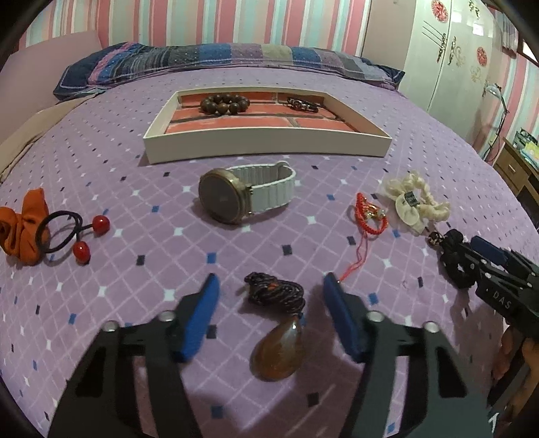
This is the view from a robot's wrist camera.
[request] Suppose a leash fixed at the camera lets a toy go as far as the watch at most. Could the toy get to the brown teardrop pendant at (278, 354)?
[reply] Yes
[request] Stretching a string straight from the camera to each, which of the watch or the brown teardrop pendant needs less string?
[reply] The brown teardrop pendant
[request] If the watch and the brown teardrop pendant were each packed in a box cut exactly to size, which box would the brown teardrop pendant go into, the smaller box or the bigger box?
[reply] The smaller box
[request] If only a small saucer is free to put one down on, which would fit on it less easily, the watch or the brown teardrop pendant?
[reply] The watch
